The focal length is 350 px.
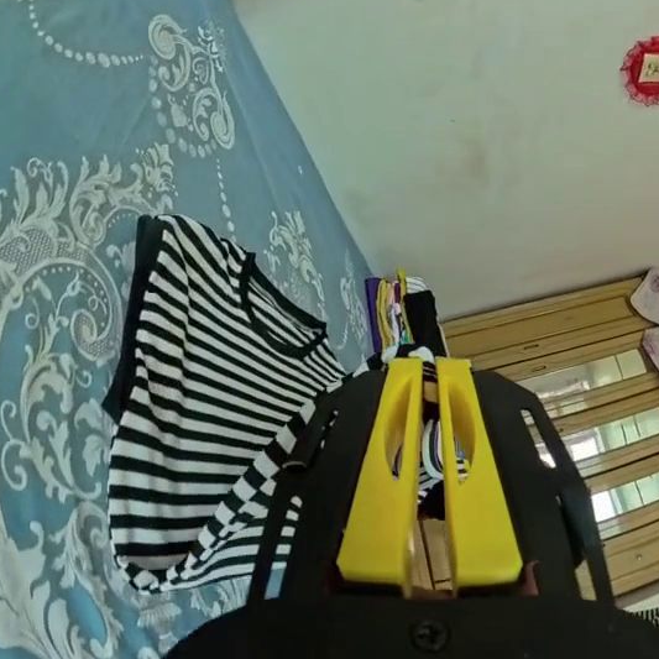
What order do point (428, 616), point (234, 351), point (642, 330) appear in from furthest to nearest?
point (642, 330) > point (234, 351) > point (428, 616)

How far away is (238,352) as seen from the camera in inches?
18.02

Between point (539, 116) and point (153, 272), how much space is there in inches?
45.55

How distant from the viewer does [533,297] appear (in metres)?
2.00

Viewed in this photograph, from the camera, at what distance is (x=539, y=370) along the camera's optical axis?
178.2 cm

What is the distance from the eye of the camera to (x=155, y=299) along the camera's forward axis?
0.33 meters

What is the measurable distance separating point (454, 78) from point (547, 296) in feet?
5.55

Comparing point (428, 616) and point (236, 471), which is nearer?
point (428, 616)

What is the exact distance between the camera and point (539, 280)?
1.80 m

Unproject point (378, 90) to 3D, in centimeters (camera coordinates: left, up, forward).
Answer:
(-9.2, 65.2, 83.5)

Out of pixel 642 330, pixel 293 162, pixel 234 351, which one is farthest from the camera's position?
pixel 642 330

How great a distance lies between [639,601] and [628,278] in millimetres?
2153

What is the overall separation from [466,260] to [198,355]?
1.51 meters

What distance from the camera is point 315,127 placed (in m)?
0.93

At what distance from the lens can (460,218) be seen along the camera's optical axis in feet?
4.37

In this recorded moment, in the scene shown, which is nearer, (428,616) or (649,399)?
(428,616)

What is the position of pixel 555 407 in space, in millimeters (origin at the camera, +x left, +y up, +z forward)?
(-1311, -443, 1701)

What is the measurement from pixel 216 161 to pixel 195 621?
1.895 ft

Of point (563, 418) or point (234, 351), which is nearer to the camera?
point (234, 351)

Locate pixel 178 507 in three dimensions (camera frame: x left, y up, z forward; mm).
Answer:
(145, -151, 281)

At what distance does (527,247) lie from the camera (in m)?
1.52

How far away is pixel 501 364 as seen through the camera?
189.4 cm

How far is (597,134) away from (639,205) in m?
0.61
